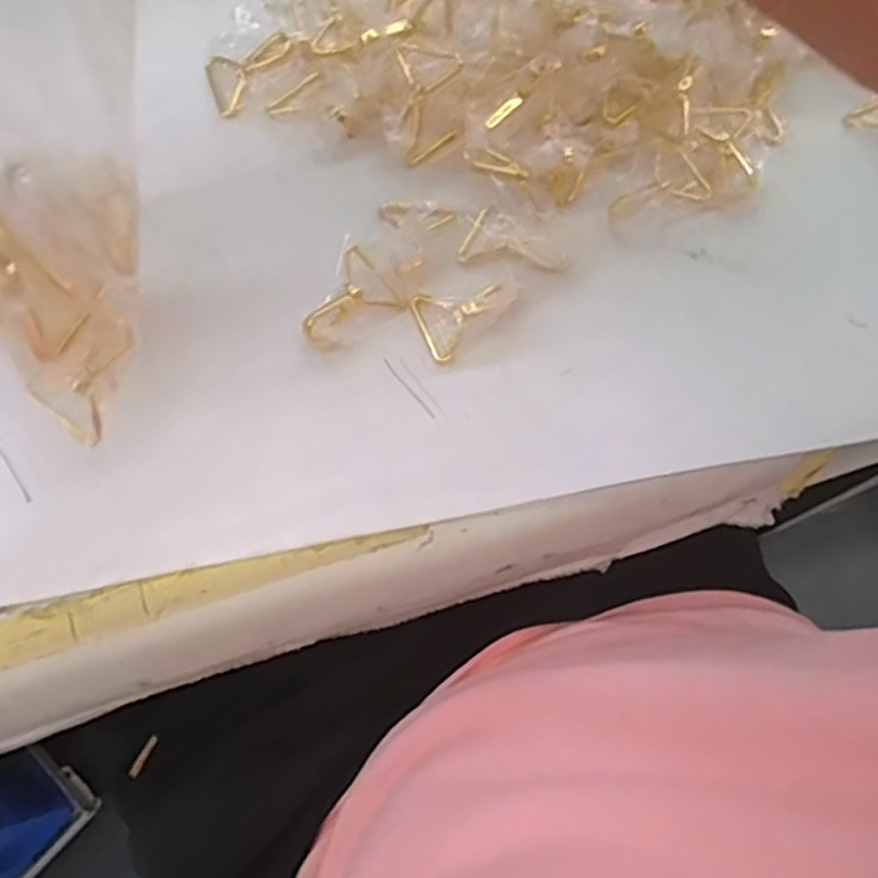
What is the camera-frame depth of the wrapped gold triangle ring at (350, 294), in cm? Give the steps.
Edges: (305, 338), (382, 273)
Actual size across the line of sight: about 5.9 cm
Apparent size = sqrt((382 - 305)^2 + (338 - 273)^2) = 101 px
Focal length: about 770 px
Depth = focal length * actual size / apparent size = 770 * 5.9 / 101 = 45.0 cm
